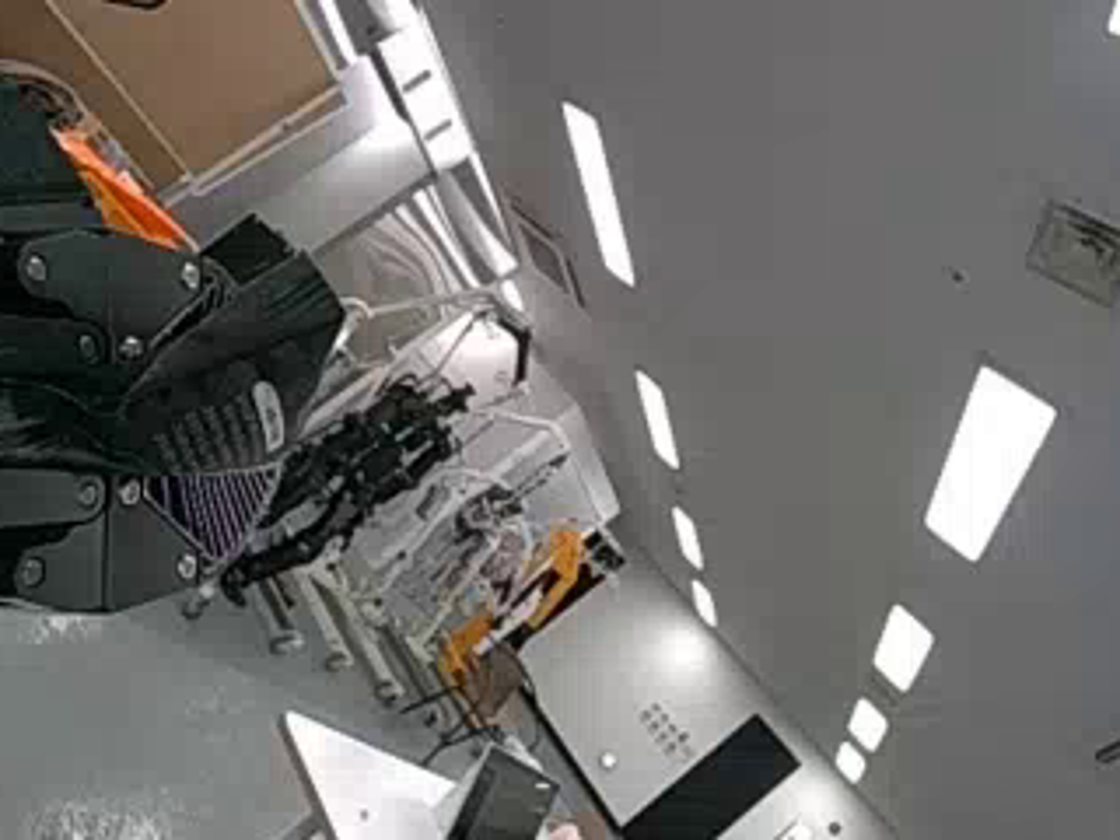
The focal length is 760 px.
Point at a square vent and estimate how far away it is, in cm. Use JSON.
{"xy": [1093, 257], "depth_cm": 199.6}
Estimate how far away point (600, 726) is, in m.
7.846
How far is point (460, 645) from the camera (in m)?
6.492
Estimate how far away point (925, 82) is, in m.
2.133
